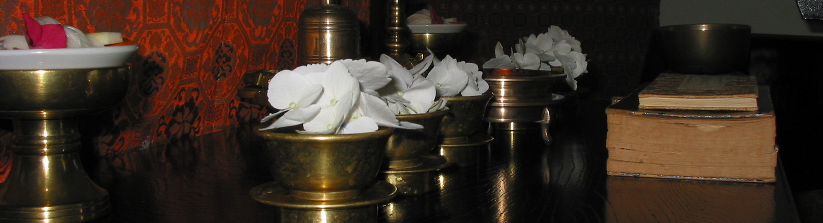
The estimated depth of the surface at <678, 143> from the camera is 116 centimetres.
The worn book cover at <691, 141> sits 116 centimetres from the camera.
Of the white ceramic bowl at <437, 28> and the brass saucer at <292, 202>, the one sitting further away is the white ceramic bowl.
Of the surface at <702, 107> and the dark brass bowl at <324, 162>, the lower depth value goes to the dark brass bowl at <324, 162>.
